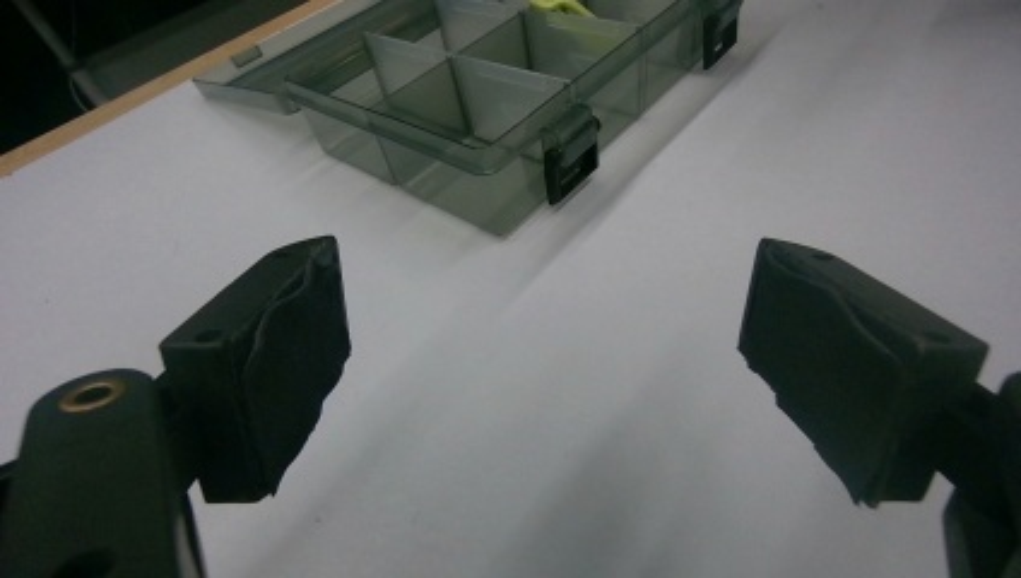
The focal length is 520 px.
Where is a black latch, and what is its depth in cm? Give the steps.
Position in the image: (571, 133)
Edges: (570, 111), (570, 193)
Size in pixels = 193 − 111 = 82 px
Actual size ≈ 3.1 cm
Distance from the camera = focal length × actual size ÷ size in pixels = 520 × 3.1 ÷ 82 = 19.7 cm
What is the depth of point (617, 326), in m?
0.165
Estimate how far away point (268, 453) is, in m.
0.074
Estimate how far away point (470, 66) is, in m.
0.217
